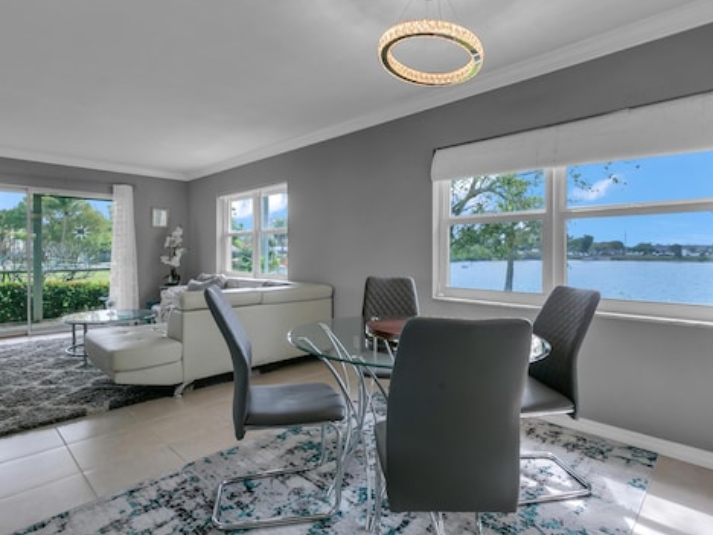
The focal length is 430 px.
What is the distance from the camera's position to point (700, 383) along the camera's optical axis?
2.28 m

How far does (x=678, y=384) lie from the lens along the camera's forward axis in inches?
92.4

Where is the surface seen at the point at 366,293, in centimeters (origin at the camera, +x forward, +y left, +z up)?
(309, -7, -18)

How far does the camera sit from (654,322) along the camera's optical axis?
243cm

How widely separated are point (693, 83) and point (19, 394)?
496 cm

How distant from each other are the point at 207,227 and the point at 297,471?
5078mm

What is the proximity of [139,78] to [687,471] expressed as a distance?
14.0 ft

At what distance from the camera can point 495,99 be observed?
316 cm

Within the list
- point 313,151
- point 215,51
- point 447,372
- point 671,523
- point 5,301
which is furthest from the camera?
point 5,301

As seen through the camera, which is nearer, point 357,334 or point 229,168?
point 357,334

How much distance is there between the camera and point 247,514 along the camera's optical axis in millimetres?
1889

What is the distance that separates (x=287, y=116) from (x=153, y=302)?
4.04 metres

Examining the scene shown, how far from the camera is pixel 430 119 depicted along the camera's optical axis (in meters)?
3.59

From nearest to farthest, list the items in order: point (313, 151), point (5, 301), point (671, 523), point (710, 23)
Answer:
1. point (671, 523)
2. point (710, 23)
3. point (313, 151)
4. point (5, 301)

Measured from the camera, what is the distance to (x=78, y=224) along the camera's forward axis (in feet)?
20.3

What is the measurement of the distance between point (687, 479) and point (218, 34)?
3.51 m

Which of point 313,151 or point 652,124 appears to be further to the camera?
point 313,151

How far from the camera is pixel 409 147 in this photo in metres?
3.75

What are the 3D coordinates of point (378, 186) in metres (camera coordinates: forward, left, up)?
(4.02, -0.21, 0.75)

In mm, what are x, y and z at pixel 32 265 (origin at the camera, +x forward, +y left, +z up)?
(5864, 4309, 20)

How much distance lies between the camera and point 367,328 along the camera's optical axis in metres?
2.18

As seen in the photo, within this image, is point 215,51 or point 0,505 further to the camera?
point 215,51

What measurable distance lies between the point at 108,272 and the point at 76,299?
0.56 metres
